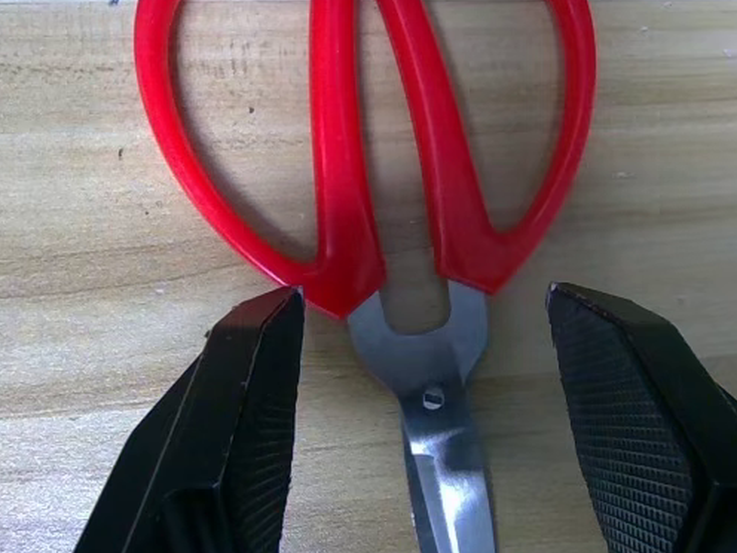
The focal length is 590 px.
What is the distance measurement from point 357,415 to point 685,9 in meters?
0.117

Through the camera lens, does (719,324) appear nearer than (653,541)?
No

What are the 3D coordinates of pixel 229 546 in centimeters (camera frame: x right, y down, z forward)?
(-1.5, 2.9, 6.4)

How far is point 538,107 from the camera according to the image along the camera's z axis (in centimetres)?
12.3

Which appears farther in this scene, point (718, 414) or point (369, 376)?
point (369, 376)

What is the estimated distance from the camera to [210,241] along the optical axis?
0.379 feet

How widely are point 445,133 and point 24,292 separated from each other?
0.283 ft

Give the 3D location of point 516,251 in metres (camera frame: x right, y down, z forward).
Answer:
(0.029, -0.005, 0.113)

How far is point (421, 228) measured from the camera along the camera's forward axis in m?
0.119

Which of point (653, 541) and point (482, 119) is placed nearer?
point (653, 541)

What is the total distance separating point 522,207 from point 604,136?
25mm

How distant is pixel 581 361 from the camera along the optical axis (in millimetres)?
88

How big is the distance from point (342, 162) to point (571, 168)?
46 mm

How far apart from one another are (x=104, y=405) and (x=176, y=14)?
0.079 meters

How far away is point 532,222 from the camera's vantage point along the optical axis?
11.5 centimetres

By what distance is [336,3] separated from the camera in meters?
0.112

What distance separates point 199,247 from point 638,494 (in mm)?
86

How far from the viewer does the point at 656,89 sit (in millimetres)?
127

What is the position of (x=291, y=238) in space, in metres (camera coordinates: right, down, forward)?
(-0.015, -0.008, 0.117)

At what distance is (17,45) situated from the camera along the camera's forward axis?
0.115 metres

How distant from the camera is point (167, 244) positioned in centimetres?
11.4
